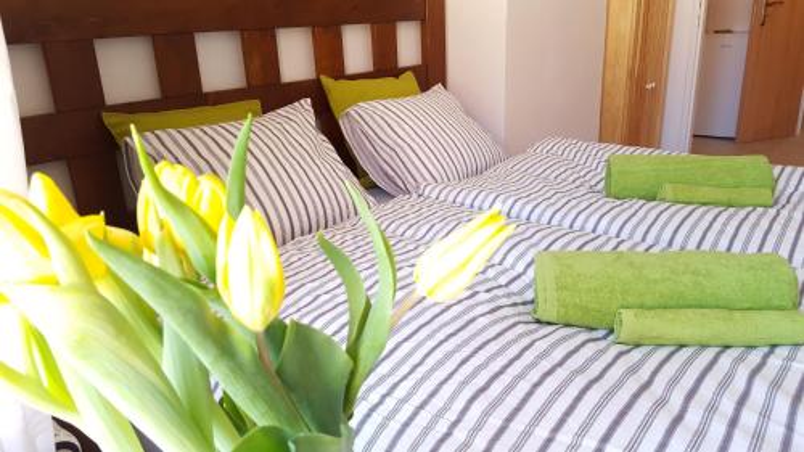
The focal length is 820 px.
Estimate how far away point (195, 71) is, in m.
1.93
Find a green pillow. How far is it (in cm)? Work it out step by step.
Location: (179, 118)
Opposite edges: (106, 126), (261, 108)
Span in pixels = √((261 - 106)² + (126 - 108)²) = 156 px
Physical span ≈ 34.6 cm
Distance from the camera = focal length · physical span / span in pixels = 820 · 34.6 / 156 = 181.9 cm
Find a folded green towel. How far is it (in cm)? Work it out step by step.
Location: (656, 283)
Opposite edges: (537, 287), (795, 277)
Span in pixels = √((795 - 537)² + (287 - 277)²) = 258 px
Physical span ≈ 40.6 cm
Distance from the camera = focal length · physical span / span in pixels = 820 · 40.6 / 258 = 129.0 cm
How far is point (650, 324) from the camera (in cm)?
120.8
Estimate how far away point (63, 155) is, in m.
1.68
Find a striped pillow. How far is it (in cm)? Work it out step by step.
Location: (274, 168)
Opposite edges: (129, 139), (373, 203)
Span in pixels = √((373 - 129)² + (203 - 139)²) = 252 px
Physical span ≈ 56.0 cm
Distance from the camera = focal length · physical span / span in pixels = 820 · 56.0 / 252 = 182.2 cm
